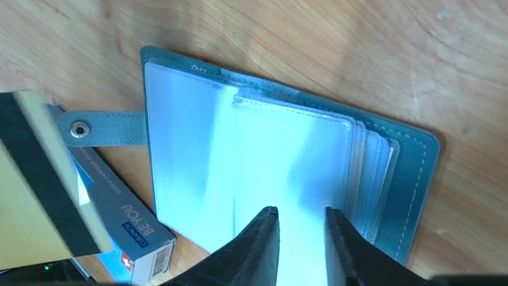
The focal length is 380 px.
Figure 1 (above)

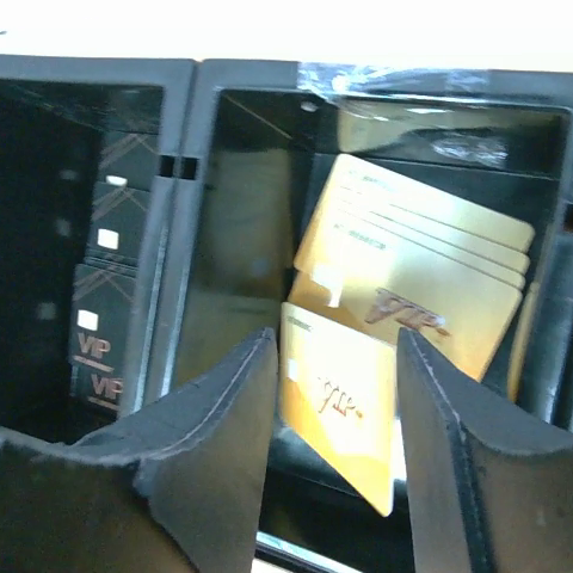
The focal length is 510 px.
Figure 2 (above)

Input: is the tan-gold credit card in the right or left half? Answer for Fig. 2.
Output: right
